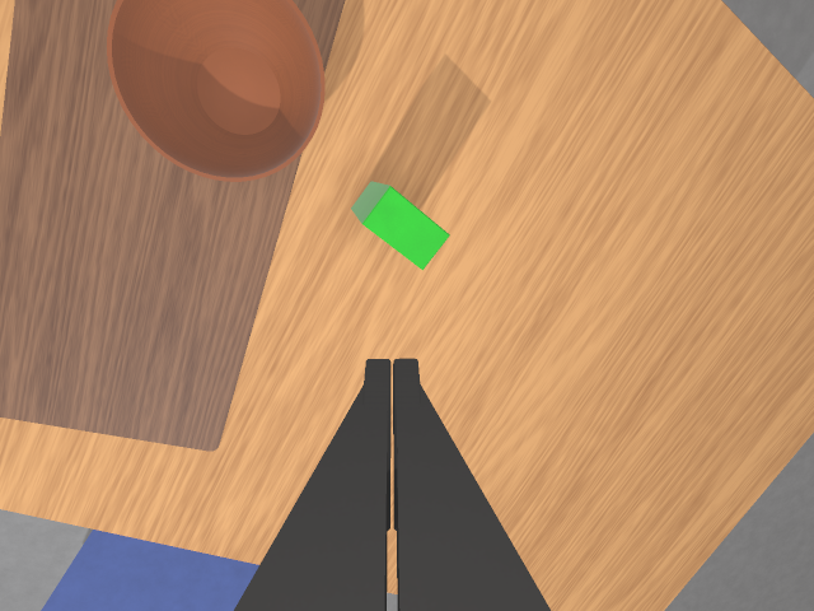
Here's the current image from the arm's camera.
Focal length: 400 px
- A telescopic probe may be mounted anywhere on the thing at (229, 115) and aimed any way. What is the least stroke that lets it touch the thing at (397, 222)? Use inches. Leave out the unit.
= 2
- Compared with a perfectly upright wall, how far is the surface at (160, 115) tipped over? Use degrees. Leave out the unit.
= 28
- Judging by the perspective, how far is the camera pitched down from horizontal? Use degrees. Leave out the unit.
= 68
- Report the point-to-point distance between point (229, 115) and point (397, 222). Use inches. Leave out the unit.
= 7
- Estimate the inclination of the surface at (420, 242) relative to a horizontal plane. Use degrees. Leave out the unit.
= 0
